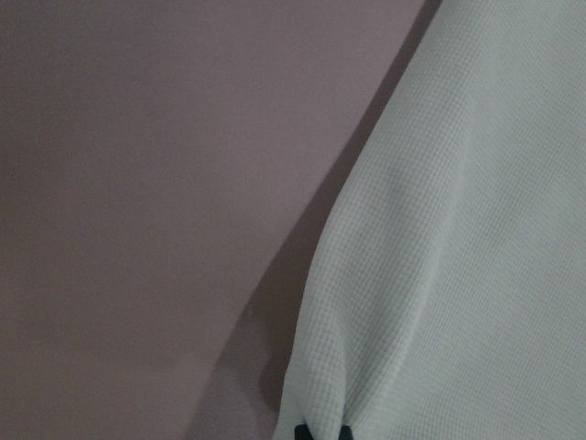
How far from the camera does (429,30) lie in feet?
0.644

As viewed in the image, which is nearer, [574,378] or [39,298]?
[39,298]

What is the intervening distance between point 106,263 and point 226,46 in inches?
4.08

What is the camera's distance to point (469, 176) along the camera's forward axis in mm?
189

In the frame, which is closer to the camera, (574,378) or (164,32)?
(164,32)

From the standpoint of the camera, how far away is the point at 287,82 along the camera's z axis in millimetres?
188

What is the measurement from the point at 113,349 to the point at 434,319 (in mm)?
132

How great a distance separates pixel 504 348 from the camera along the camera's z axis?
19.5 cm

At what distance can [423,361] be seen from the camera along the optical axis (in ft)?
0.583

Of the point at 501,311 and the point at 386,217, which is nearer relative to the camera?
the point at 386,217

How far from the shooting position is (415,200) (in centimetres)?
17.1

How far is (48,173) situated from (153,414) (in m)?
0.104

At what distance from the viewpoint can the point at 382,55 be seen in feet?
0.648

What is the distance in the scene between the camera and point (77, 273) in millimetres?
167

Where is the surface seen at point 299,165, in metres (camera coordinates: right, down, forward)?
(0.003, -0.025, 0.187)

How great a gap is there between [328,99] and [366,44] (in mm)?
33

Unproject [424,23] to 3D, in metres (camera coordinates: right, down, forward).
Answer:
(0.062, -0.095, 0.203)

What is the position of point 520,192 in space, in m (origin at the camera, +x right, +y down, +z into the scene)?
(0.106, -0.014, 0.200)

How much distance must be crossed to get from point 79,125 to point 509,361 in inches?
8.38

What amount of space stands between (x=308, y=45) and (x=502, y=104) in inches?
3.67

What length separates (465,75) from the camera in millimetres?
183
